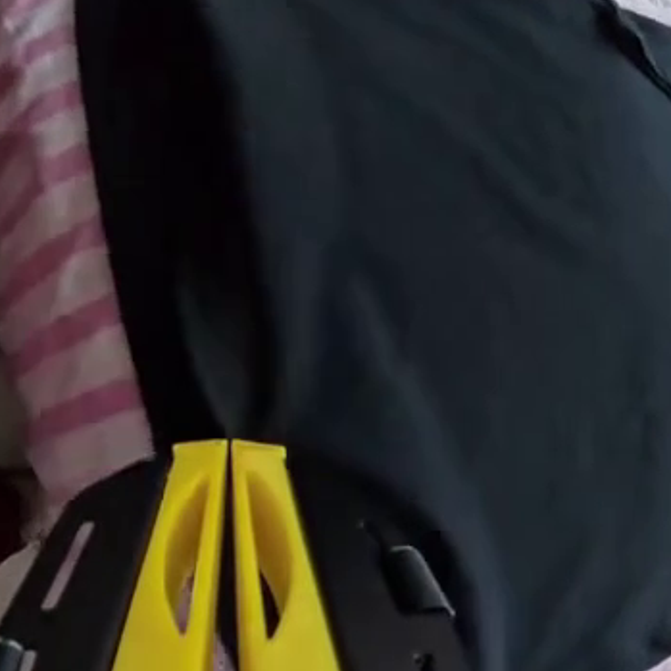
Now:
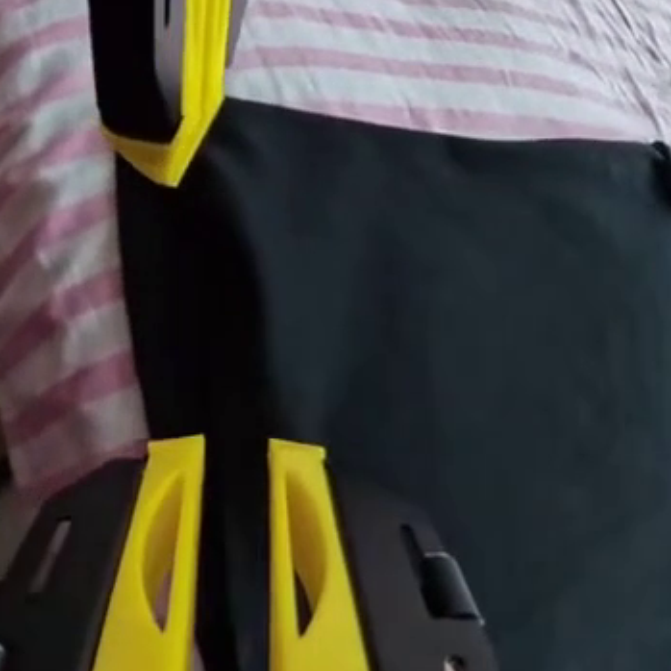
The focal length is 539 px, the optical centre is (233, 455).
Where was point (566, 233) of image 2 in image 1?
[498, 38]
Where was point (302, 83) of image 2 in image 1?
out of view
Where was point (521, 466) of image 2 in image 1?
[455, 212]
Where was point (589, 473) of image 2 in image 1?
[530, 238]
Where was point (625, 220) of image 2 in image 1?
[564, 41]
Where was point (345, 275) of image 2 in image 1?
[274, 35]
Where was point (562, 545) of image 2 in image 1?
[505, 297]
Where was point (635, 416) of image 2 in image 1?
[579, 201]
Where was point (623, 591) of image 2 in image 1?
[580, 367]
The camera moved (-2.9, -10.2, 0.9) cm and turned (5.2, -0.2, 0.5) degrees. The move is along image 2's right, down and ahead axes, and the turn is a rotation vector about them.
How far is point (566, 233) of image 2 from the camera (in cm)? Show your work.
Match in image 1: (498, 38)
Lens distortion: too large to triangulate
Estimated depth ~ 25.2 cm
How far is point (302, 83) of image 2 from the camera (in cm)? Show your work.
Match in image 1: out of view, so can't triangulate
Estimated depth ~ 22.5 cm
